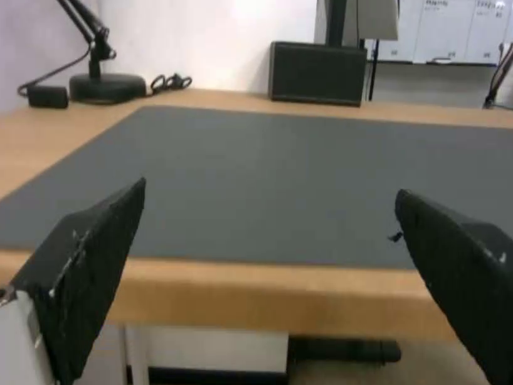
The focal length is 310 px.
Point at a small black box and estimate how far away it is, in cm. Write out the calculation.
Pixel: (307, 72)
Endpoints: (270, 70), (364, 77)
Size in pixels = sqrt((364 - 270)^2 + (77 - 70)^2) = 94 px
True size: about 20.9 cm
Depth = focal length * true size / size in pixels = 310 * 20.9 / 94 = 68.9 cm
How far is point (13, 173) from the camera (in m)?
0.30
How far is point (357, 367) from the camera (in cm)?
117.6
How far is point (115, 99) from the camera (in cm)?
58.0
